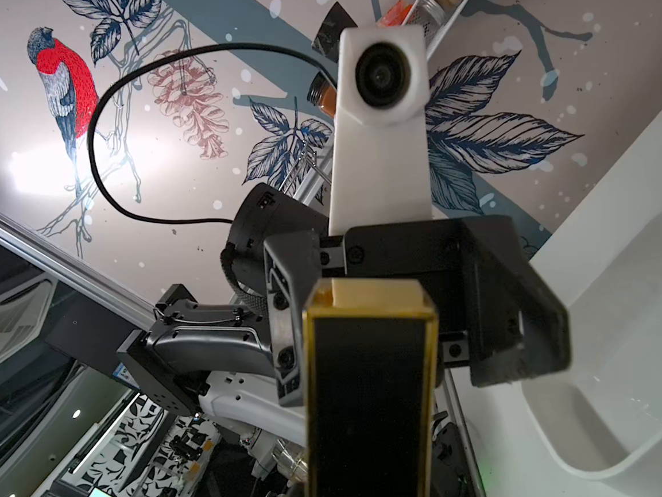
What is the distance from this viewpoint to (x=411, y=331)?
0.064 metres

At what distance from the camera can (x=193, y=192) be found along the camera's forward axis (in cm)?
71.7

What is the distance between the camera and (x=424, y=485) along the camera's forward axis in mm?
68

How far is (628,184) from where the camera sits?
0.505 m

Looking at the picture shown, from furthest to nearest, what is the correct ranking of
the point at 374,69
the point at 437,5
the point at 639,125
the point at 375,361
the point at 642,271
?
1. the point at 639,125
2. the point at 437,5
3. the point at 642,271
4. the point at 374,69
5. the point at 375,361

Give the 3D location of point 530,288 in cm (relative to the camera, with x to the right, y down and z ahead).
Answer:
(5.7, 1.1, 10.5)

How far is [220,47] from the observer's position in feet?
2.080

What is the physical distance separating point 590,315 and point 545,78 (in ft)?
1.282

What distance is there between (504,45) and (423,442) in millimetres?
667

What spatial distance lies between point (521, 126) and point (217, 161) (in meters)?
0.511

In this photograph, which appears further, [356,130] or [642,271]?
[642,271]

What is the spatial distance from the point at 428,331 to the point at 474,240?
93 millimetres

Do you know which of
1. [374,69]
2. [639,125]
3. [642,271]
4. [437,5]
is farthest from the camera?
[639,125]

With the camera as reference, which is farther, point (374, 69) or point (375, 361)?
point (374, 69)

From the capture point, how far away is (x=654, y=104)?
58.9cm

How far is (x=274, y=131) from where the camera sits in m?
0.670

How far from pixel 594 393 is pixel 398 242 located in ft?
1.123

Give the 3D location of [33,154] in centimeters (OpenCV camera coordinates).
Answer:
(-51.4, -14.9, 72.7)

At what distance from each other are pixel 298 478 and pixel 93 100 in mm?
748

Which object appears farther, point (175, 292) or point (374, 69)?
point (175, 292)

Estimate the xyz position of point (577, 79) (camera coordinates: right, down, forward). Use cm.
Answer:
(38.4, -24.3, 59.4)

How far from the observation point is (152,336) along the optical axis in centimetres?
38.9

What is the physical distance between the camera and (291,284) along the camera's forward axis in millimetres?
129
